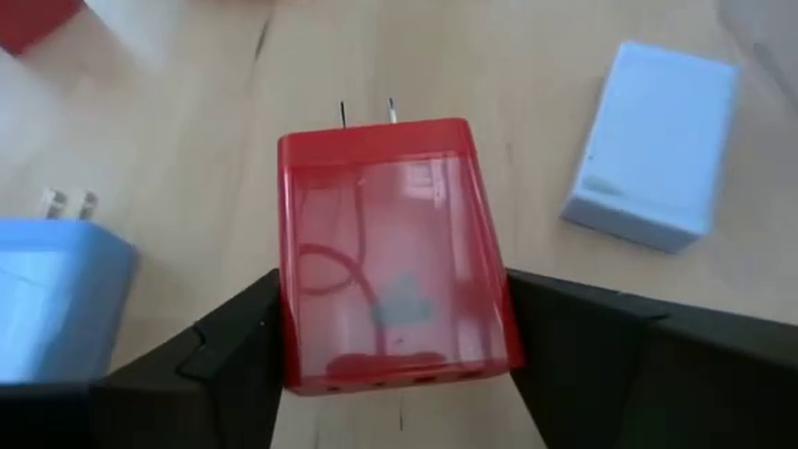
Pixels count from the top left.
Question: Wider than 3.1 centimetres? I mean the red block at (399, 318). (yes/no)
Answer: Yes

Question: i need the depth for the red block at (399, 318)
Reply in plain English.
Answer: The depth is 8.4 centimetres.

